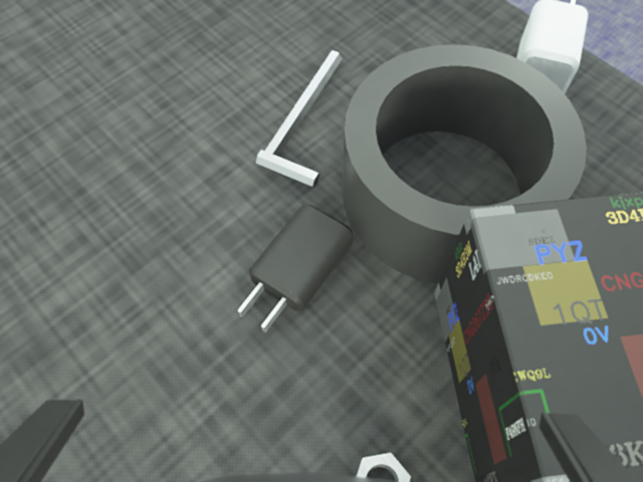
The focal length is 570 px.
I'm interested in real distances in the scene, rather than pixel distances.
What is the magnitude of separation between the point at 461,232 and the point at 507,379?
0.06 meters

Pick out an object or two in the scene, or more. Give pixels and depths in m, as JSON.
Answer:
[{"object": "charger", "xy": [298, 260], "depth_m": 0.254}, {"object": "hex key", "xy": [292, 124], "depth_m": 0.302}]

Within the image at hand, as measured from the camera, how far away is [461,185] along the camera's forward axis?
291mm

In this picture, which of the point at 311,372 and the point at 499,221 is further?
the point at 311,372

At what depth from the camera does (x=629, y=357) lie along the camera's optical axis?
17.1 centimetres

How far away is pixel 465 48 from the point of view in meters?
0.27

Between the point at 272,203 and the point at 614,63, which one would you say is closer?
the point at 272,203

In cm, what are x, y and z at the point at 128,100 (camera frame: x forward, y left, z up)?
(32.0, 10.8, 7.8)

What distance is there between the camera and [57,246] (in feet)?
0.91

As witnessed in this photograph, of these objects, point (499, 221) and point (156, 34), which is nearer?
point (499, 221)

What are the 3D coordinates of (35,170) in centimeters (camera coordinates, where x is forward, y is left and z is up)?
(29.8, 14.9, 3.7)

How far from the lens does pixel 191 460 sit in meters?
0.23

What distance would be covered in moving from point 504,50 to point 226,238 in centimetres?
19.6

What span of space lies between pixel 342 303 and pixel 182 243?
8.3 centimetres

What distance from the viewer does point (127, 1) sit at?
0.36 m

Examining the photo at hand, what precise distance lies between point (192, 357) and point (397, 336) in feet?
0.30

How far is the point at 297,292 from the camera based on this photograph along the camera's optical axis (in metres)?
0.25

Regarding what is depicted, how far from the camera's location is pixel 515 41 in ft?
1.11
